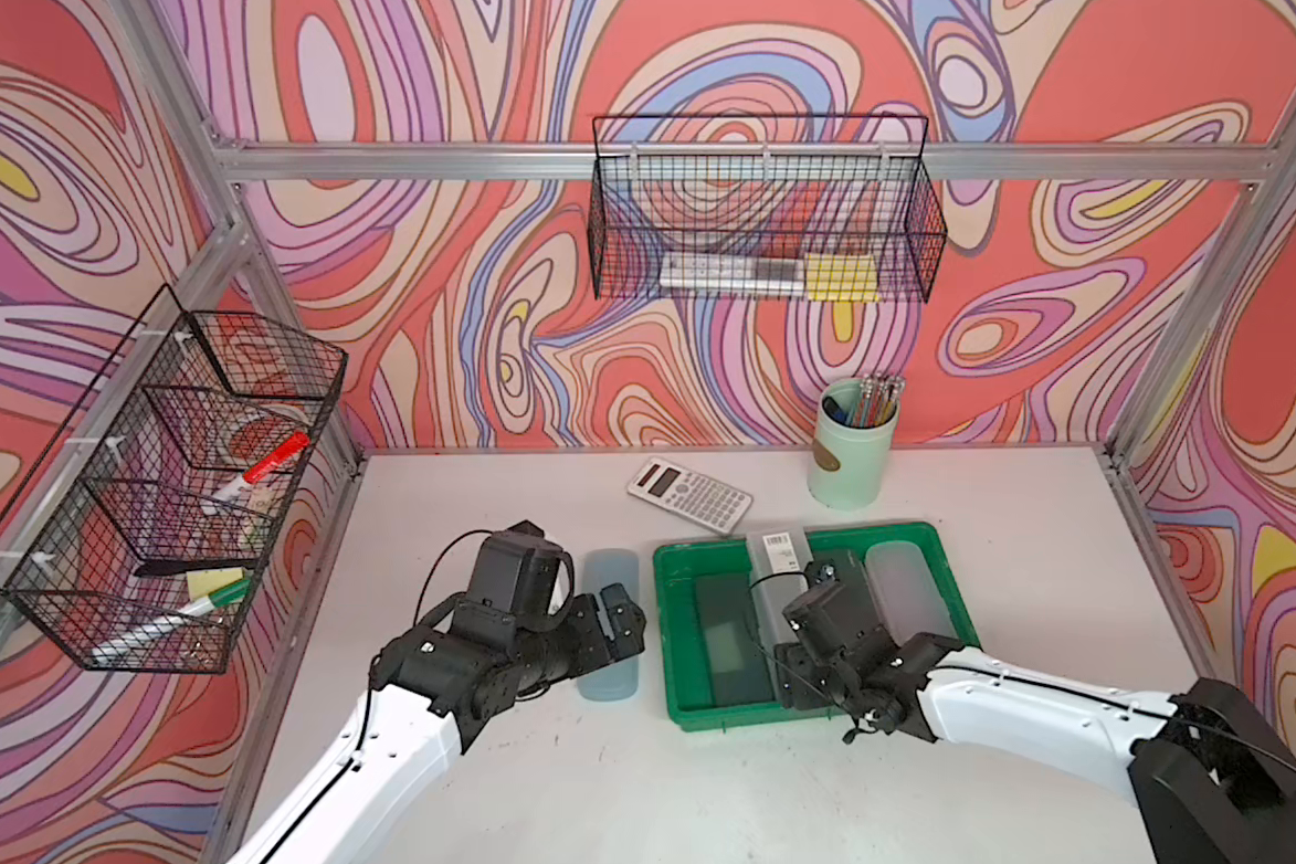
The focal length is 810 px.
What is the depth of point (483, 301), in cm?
107.8
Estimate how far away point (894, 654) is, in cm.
68.0
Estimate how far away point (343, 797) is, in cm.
46.9
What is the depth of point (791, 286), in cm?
84.9
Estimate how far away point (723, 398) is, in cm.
120.7
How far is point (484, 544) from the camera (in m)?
0.60
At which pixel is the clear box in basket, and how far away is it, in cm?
(767, 273), 83.6 cm
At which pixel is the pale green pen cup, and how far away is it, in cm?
(849, 466), 109.3 cm
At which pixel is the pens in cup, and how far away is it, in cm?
(877, 396), 106.3 cm
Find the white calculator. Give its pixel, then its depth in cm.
(713, 504), 115.0 cm
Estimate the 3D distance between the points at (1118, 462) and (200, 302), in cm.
126.8
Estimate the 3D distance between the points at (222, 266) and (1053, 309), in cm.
102.6
